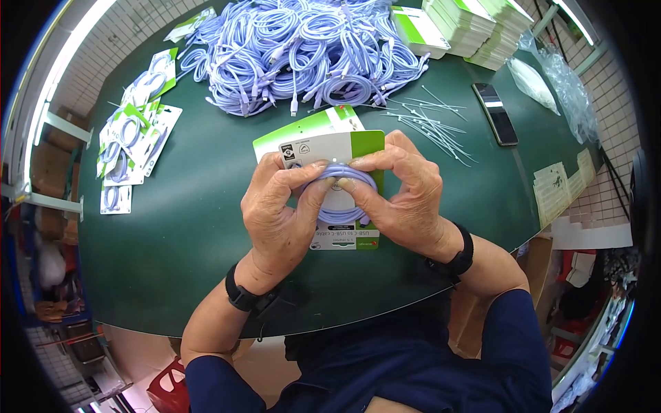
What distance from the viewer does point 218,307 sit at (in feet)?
0.750

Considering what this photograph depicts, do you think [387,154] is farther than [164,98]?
No

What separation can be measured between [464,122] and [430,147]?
0.368 ft

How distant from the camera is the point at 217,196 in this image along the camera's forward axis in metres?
0.348

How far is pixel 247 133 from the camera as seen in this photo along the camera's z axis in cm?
36.6

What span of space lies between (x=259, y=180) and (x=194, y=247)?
0.247 m

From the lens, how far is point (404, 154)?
0.170 metres

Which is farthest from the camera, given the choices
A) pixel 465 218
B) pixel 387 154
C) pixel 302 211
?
pixel 465 218

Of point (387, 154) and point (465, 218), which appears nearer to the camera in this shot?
point (387, 154)

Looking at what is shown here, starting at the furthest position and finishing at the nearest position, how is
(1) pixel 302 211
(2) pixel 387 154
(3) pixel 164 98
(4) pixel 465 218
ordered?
(3) pixel 164 98 → (4) pixel 465 218 → (1) pixel 302 211 → (2) pixel 387 154

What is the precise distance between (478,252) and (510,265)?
0.080 metres

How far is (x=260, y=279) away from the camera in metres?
0.225

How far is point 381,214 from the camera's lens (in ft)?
0.653

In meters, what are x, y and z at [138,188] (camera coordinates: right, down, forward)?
(-0.452, -0.038, 0.367)

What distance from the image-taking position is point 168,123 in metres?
0.378

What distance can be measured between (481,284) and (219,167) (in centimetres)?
48.4

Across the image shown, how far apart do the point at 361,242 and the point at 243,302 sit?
0.178 m

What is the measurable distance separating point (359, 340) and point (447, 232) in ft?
0.793

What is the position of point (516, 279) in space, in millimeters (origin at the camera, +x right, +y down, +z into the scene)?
(307, 120, 213)

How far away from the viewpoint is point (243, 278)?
228 millimetres

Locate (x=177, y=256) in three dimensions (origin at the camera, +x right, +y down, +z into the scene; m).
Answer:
(-0.285, 0.103, 0.331)

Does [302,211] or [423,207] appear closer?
[423,207]

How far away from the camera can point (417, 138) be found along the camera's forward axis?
1.119 feet
